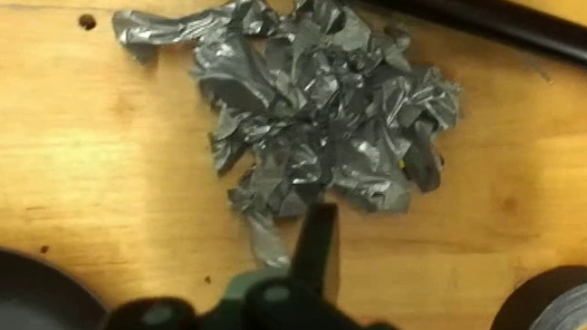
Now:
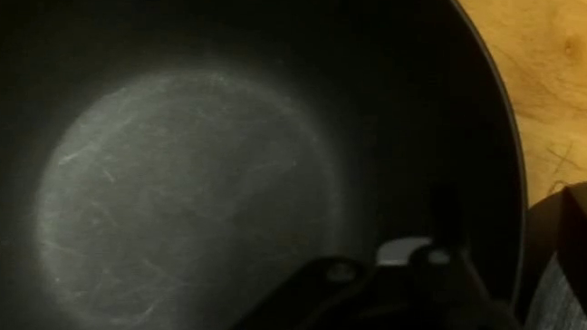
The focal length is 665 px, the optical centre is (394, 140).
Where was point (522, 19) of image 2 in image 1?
[477, 198]
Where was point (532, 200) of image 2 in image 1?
[503, 300]
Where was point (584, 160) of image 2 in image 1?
[529, 264]
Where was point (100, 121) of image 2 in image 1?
out of view
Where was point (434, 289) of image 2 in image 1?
on the gripper
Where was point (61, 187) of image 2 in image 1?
out of view
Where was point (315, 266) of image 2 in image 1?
on the gripper
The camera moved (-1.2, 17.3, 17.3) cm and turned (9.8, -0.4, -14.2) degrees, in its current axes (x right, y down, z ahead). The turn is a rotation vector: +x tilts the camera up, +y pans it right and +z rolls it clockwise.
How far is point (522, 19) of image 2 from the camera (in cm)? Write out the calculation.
Same point in image 1: (477, 198)
Lens distortion: small
Corrected for the turn = (477, 198) rotated by (-9.8, 0.4, 14.2) degrees = (453, 335)
Shift in y = 335 - 19 = 316 px
Pixels from centre = 335 - 140 = 195 px
Depth = (focal length * move down - pixels from centre * move ahead) / shift = (665 * 17.3 - 195 * 17.3) / 316 = (11504.5 - 3373.5) / 316 = 8131 / 316 = 25.7 cm
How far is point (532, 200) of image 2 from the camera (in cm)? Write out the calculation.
Same point in image 1: (503, 300)
Lens distortion: small
Corrected for the turn = (503, 300) rotated by (-9.8, 0.4, 14.2) degrees = (455, 450)
Shift in y = 450 - 200 = 250 px
Pixels from centre = 450 - 140 = 310 px
Depth = (focal length * move down - pixels from centre * move ahead) / shift = (665 * 17.3 - 310 * 17.3) / 250 = (11504.5 - 5363) / 250 = 6141.5 / 250 = 24.6 cm
